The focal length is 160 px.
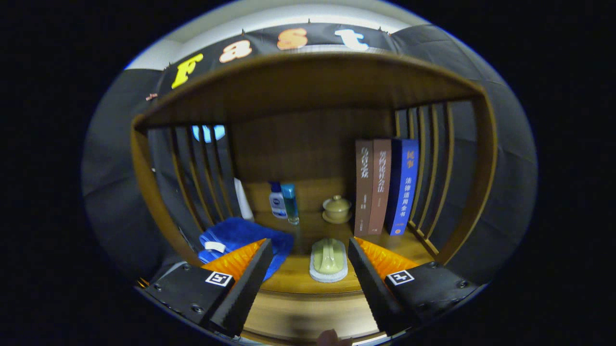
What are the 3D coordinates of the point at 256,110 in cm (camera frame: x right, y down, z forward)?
(-13.0, -18.6, 32.1)

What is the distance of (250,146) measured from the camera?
1.542 ft

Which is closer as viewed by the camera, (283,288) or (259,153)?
(283,288)

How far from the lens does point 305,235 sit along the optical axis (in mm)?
393

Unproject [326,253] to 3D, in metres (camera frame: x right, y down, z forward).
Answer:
(0.026, 0.156, 0.257)

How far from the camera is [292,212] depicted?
448 millimetres

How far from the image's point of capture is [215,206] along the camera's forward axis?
0.362 metres

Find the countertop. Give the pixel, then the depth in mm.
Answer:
(293, 278), 247 mm

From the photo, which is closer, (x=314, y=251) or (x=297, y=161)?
(x=314, y=251)

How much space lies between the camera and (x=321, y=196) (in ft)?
1.679

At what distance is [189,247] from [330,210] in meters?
0.373

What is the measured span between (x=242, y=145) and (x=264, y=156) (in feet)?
0.297

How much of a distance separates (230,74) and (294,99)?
0.177 metres

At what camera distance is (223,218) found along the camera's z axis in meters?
0.375

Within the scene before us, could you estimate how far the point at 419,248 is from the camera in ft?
0.883

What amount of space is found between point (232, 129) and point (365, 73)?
452 mm

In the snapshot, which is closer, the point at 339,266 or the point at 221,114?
the point at 339,266

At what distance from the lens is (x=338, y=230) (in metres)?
0.401
